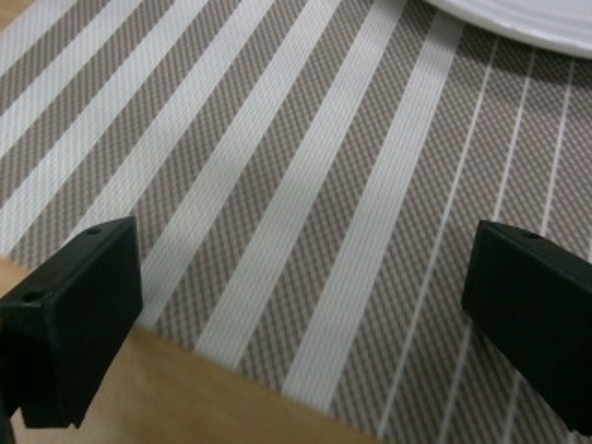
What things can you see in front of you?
I can see a striped grey and white mat, part of a white dish, a wooden surface and my two black gripper fingers.
Can you tell how far the white plate at x=557, y=24 is from the camera?
~0.129 m
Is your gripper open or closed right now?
My gripper is open, with its two fingers apart.
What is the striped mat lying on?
The striped mat is lying on a light brown, wood-coloured surface.
Give the range difference of the placemat at x=315, y=176 relative to the spot at pixel x=326, y=402.
~0.026 m
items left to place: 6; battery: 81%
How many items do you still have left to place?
I have 6 items left to place.
